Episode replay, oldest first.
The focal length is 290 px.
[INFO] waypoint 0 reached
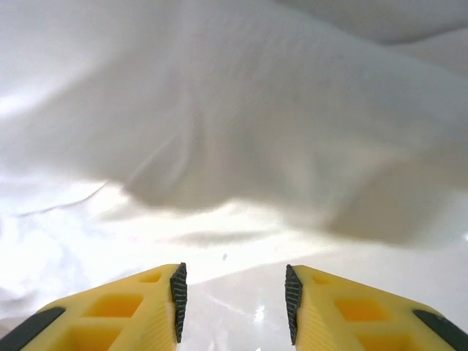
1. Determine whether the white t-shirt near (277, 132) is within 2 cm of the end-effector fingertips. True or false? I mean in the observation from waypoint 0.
false
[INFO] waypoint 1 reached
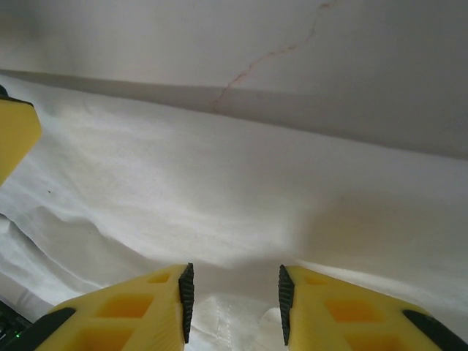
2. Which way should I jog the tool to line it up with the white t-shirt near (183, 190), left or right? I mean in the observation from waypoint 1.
left
